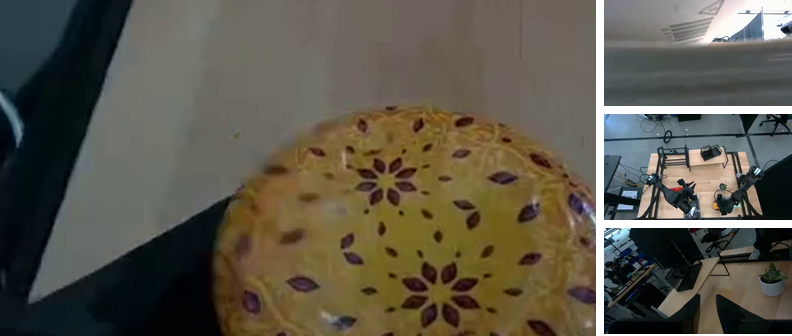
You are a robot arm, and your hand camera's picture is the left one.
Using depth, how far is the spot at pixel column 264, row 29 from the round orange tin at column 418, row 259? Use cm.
About 12.8 cm.

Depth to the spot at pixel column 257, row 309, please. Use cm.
About 7.1 cm.

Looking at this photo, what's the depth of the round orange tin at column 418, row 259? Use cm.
About 7.1 cm.

